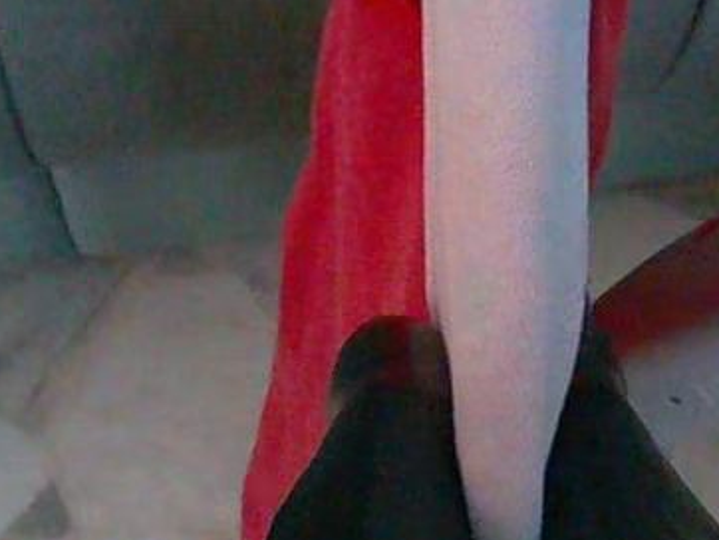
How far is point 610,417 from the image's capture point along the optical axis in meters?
0.06

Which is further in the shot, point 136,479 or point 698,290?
point 136,479

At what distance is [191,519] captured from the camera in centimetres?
67.5

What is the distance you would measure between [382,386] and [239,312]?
0.72 m

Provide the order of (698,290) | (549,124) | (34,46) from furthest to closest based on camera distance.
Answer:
(34,46) → (698,290) → (549,124)

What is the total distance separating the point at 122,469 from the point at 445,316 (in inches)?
26.76

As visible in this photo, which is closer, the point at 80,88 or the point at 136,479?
the point at 80,88

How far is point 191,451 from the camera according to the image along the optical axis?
704mm

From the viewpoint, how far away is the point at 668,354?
316 mm

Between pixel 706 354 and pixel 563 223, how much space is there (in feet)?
0.89

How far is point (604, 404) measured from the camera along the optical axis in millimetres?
66

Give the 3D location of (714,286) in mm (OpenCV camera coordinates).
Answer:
(136, 6, 300)

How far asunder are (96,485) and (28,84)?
1.176 ft

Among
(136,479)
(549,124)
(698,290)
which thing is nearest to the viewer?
(549,124)

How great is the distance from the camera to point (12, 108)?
1.558 ft

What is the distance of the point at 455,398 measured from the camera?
0.06 metres

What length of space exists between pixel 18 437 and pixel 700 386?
584 mm

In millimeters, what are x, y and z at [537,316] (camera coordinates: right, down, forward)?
(13, 4, 60)

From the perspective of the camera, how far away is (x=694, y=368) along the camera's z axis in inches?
12.12

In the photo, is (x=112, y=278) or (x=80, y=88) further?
(x=112, y=278)

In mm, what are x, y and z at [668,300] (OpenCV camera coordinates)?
(126, 13, 319)

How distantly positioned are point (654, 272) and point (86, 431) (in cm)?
53.6

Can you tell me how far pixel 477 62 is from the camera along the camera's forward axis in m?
0.06
